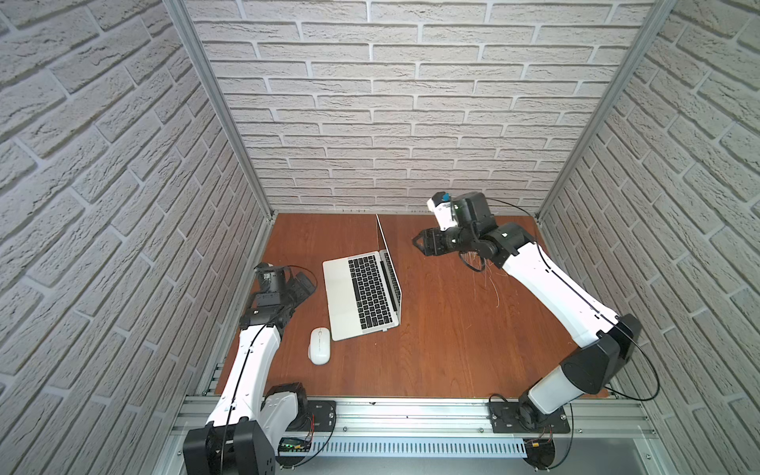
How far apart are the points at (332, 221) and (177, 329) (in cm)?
64.0
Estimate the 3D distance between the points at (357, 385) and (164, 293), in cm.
54.8
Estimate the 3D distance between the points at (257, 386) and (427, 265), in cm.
71.6
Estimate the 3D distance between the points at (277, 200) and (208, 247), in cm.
42.1
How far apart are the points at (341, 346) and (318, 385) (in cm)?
12.1
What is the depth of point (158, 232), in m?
0.668
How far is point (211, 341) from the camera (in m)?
0.893
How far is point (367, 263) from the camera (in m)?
1.062
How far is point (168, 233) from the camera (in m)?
0.700
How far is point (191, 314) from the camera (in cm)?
79.2
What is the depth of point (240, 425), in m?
0.399
